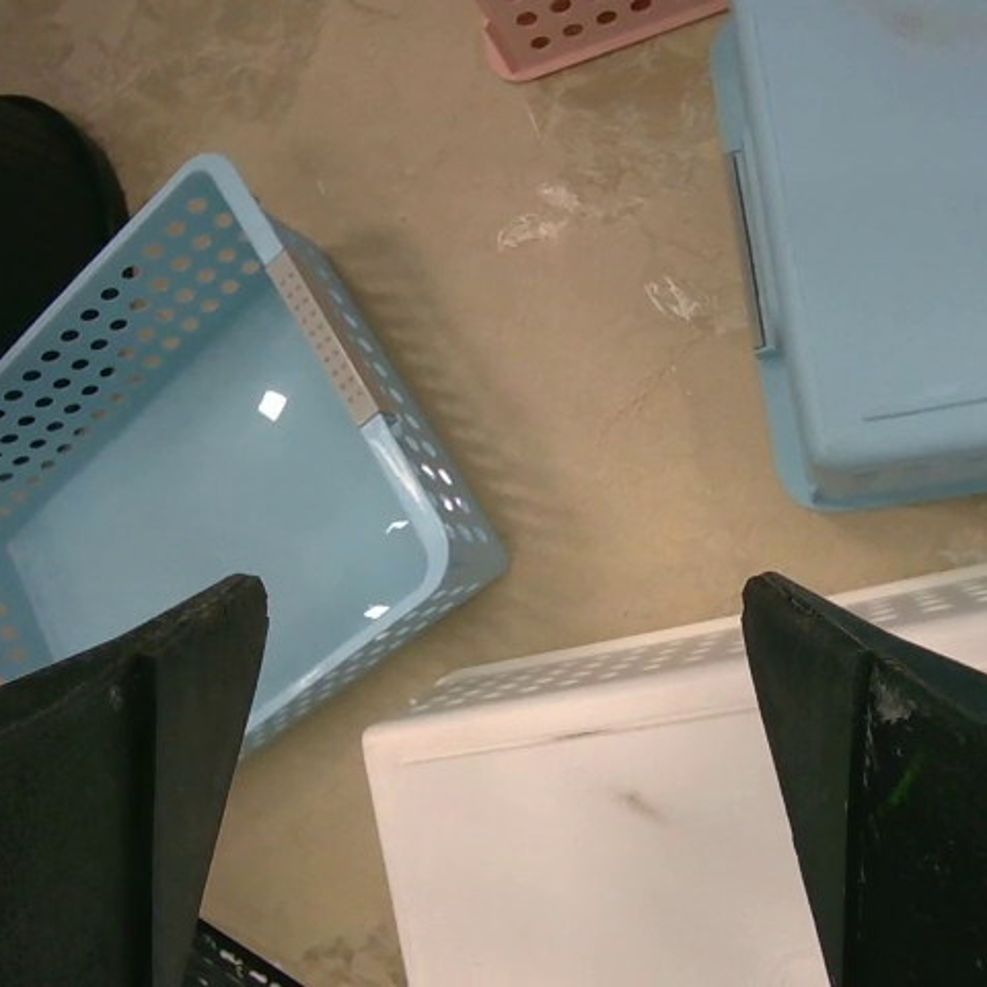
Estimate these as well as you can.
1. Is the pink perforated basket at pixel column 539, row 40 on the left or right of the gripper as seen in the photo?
Right.
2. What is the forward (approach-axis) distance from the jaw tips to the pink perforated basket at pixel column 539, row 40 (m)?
Around 0.292 m.
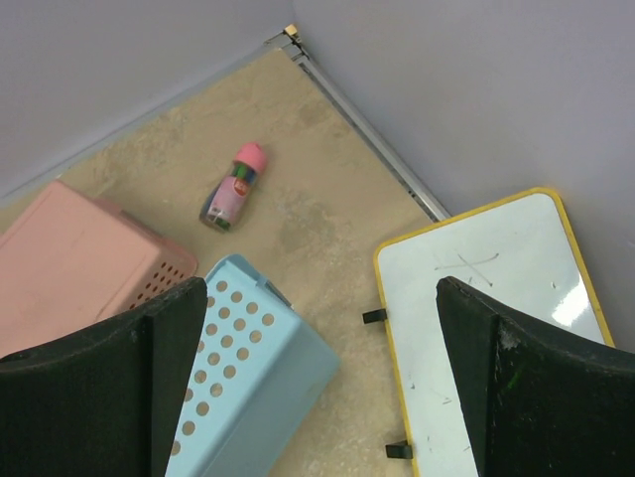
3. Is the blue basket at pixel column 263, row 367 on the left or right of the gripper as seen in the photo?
Left.
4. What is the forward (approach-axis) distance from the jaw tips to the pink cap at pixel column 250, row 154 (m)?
Around 0.346 m.
